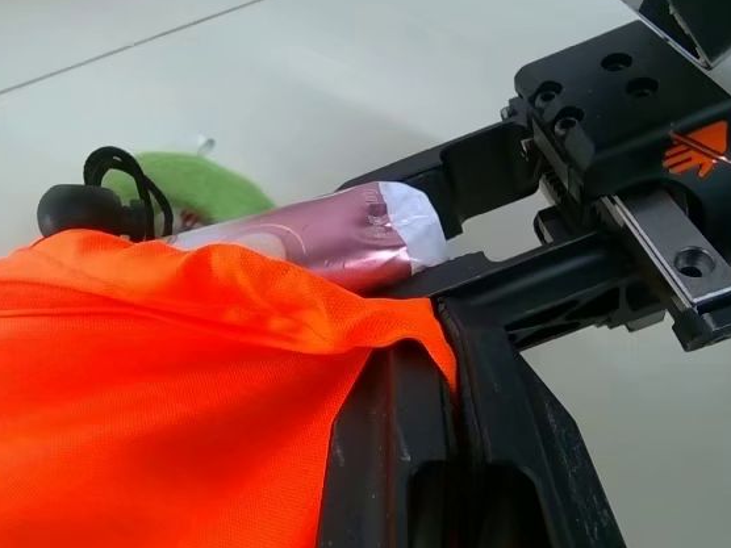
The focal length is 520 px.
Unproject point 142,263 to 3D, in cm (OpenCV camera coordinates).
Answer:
(-4.0, -0.2, 9.5)

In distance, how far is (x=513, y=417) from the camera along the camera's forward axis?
0.065 metres

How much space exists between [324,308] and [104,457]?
0.056 m

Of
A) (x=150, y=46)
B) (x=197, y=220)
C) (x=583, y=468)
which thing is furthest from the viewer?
(x=150, y=46)

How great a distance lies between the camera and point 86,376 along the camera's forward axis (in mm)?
102

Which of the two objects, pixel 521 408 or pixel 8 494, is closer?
pixel 521 408

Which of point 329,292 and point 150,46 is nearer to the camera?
point 329,292

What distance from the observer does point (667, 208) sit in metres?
0.096

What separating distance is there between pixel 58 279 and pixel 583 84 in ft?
0.365

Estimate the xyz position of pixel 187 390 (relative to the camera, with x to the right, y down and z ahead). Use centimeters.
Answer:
(-3.3, 2.2, 9.8)

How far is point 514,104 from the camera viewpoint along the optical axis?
5.01 inches

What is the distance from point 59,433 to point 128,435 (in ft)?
0.048

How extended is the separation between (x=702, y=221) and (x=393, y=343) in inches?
2.68

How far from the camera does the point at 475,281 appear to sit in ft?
0.326

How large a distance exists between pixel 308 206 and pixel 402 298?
29 mm

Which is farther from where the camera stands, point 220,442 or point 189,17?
point 189,17

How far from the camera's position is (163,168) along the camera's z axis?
187 mm

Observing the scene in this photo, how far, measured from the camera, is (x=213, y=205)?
0.182 metres

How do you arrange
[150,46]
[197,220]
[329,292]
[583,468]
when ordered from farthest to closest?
[150,46] → [197,220] → [329,292] → [583,468]

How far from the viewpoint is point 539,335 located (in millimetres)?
106

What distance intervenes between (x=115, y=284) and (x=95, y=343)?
13 mm

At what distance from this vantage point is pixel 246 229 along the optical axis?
0.350 ft

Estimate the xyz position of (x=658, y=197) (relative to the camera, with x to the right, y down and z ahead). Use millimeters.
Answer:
(57, -15, 98)
